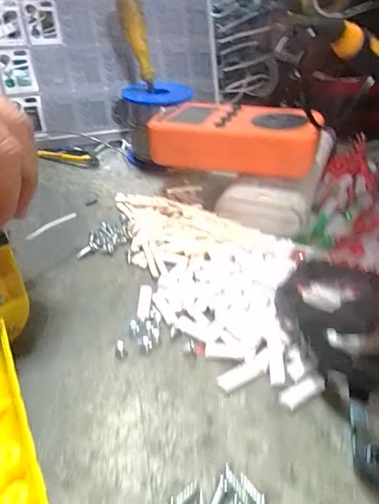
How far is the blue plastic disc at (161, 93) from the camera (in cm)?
35.3
